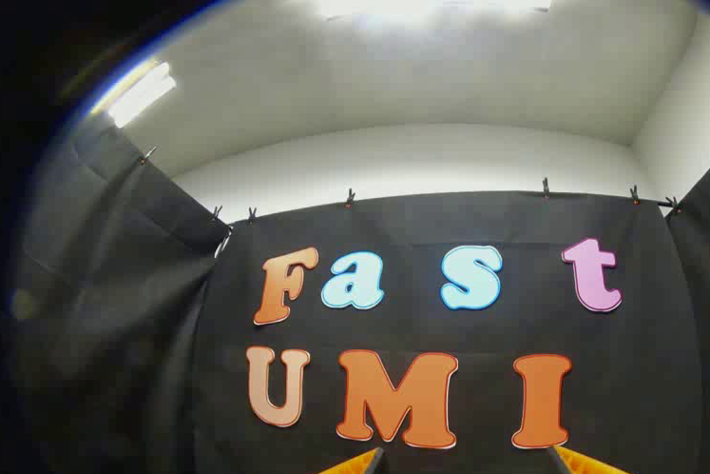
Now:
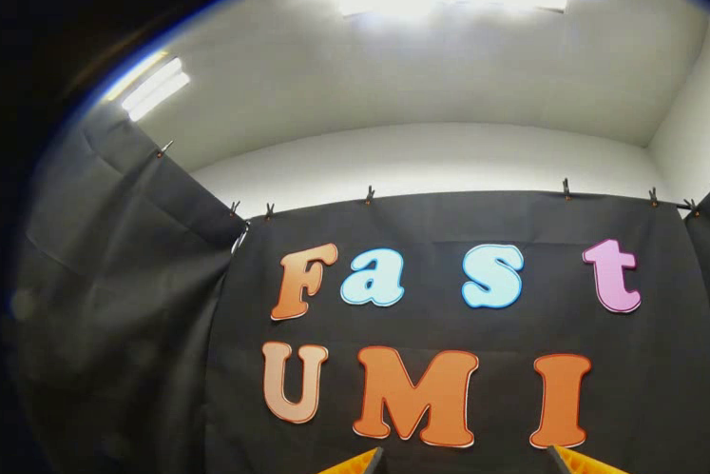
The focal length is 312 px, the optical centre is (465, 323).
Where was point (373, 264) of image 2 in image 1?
[352, 267]
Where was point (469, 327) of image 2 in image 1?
[448, 329]
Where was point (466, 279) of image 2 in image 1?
[445, 281]
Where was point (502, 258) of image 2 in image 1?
[481, 259]
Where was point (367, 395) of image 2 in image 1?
[349, 398]
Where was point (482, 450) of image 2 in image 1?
[464, 451]
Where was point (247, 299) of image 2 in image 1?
[230, 304]
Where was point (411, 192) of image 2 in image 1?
[391, 194]
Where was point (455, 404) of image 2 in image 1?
[436, 406]
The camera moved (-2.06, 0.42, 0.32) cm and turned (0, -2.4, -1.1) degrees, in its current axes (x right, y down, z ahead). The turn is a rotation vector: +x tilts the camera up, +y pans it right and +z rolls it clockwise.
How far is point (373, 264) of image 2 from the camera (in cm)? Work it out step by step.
In image 1: (352, 267)
Lens distortion: too large to triangulate
Estimated depth ≈ 91.9 cm
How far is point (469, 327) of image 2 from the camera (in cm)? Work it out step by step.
In image 1: (448, 329)
Lens distortion: small
Without the rotation = (448, 329) rotated by (0, 2.4, 1.1) degrees = (461, 329)
Parallax in x = 461 - 469 = -8 px, too small to triangulate
Estimated depth ≈ 79.4 cm
